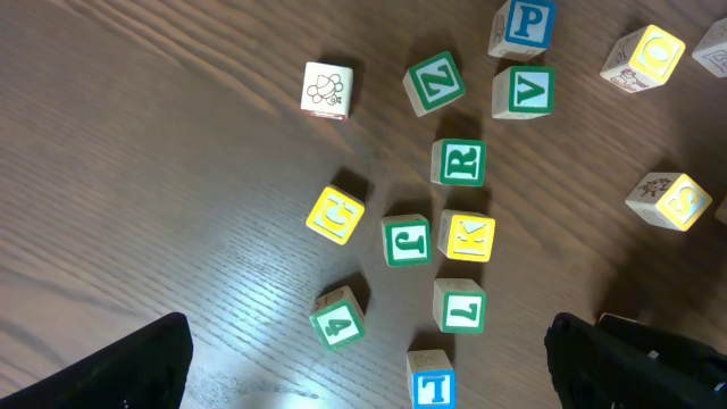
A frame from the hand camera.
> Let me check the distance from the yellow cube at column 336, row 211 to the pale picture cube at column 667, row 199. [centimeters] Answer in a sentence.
The yellow cube at column 336, row 211 and the pale picture cube at column 667, row 199 sit about 23 cm from each other.
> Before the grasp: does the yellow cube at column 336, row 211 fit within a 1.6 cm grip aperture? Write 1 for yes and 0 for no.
0
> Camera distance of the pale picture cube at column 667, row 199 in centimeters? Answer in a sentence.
Seen from the camera, the pale picture cube at column 667, row 199 lies at a depth of 25 cm.
